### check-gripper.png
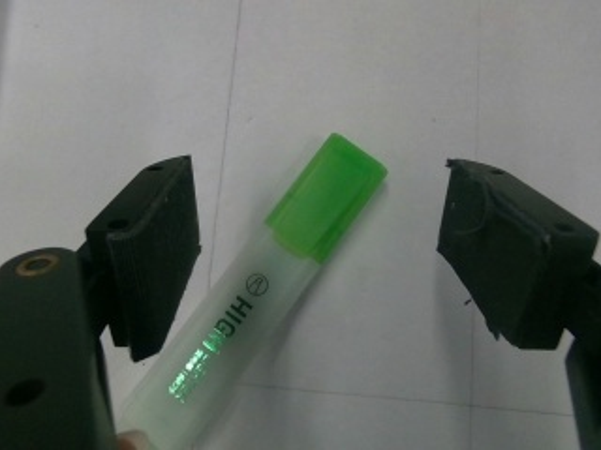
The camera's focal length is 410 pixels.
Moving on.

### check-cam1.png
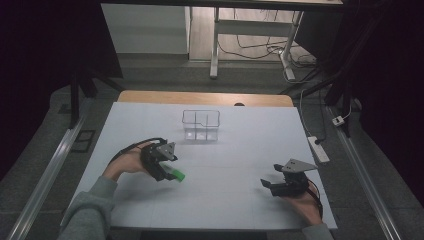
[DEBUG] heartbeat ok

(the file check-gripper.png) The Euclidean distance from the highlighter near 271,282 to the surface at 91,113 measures 9.7 centimetres.
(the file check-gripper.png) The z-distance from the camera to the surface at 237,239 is 14.7 centimetres.
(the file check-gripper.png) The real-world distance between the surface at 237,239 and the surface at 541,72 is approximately 12.9 centimetres.
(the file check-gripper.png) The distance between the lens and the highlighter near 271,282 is 13.1 centimetres.
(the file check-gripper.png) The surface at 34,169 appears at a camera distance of 15.3 centimetres.
